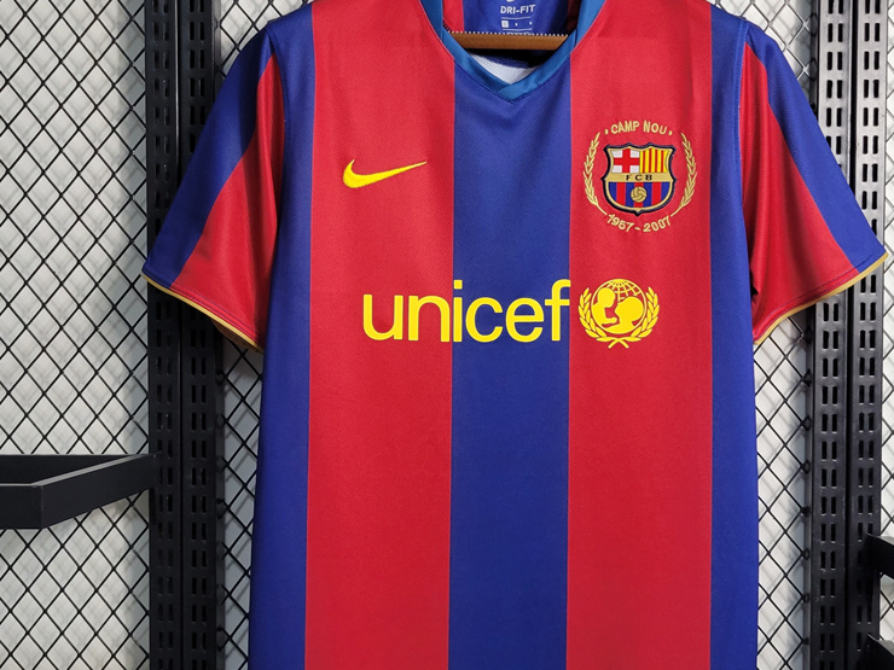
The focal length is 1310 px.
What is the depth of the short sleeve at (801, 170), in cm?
111.0
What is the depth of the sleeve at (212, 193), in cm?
111.0
